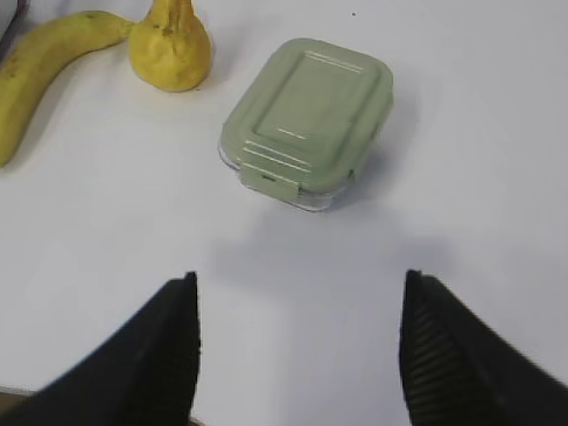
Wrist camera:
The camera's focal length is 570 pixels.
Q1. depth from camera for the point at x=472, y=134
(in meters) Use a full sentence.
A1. From the lens, the point at x=472, y=134 is about 0.485 meters away.

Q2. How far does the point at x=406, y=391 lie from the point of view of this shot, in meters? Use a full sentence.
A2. The point at x=406, y=391 lies at roughly 0.117 meters from the camera.

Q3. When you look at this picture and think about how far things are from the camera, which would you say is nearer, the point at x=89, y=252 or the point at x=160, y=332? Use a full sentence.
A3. Comparing the point at x=89, y=252 and the point at x=160, y=332, the smaller distance from the camera belongs to the point at x=160, y=332.

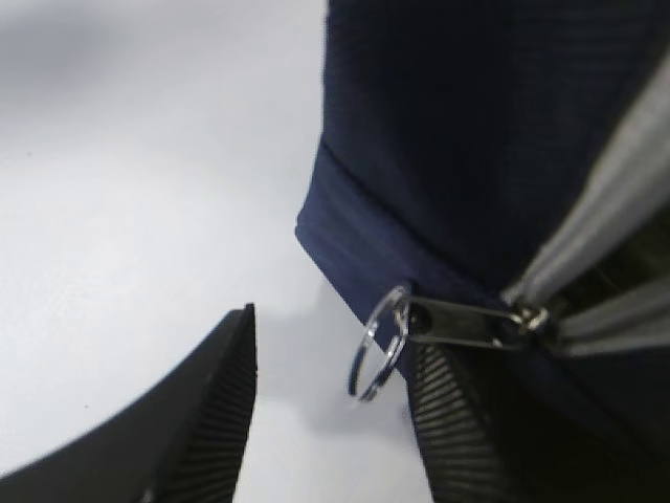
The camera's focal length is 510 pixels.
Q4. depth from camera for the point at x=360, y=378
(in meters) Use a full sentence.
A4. From the lens, the point at x=360, y=378 is about 0.182 meters away.

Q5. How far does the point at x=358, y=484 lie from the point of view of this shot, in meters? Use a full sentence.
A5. The point at x=358, y=484 lies at roughly 0.173 meters from the camera.

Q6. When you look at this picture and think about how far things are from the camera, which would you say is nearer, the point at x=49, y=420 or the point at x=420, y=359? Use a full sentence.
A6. Comparing the point at x=49, y=420 and the point at x=420, y=359, the smaller distance from the camera belongs to the point at x=420, y=359.

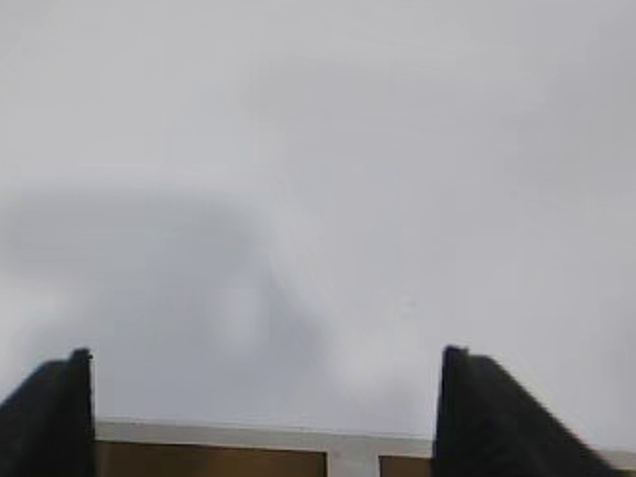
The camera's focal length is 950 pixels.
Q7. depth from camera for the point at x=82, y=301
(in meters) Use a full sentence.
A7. From the lens, the point at x=82, y=301 is about 0.346 meters away.

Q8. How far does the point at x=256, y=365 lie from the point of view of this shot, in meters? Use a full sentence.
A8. The point at x=256, y=365 lies at roughly 0.343 meters from the camera.

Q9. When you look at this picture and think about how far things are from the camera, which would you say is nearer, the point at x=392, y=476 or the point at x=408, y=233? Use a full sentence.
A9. Comparing the point at x=392, y=476 and the point at x=408, y=233, the smaller distance from the camera belongs to the point at x=408, y=233.

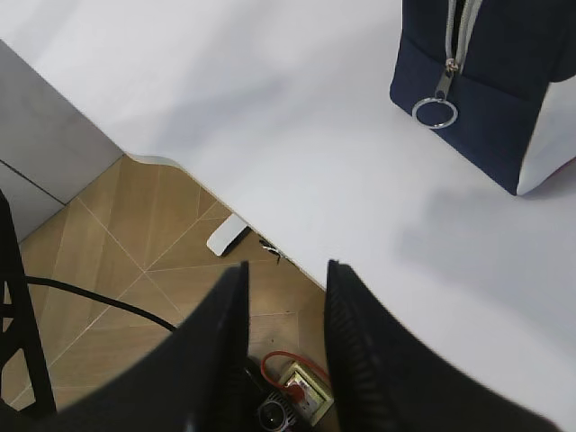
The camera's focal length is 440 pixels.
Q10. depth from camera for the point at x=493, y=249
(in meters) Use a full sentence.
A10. From the lens, the point at x=493, y=249 is about 0.328 meters away.

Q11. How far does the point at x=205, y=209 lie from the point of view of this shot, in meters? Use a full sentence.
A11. The point at x=205, y=209 lies at roughly 1.442 meters from the camera.

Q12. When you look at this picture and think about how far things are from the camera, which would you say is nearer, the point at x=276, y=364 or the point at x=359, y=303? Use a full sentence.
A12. Comparing the point at x=276, y=364 and the point at x=359, y=303, the smaller distance from the camera belongs to the point at x=359, y=303.

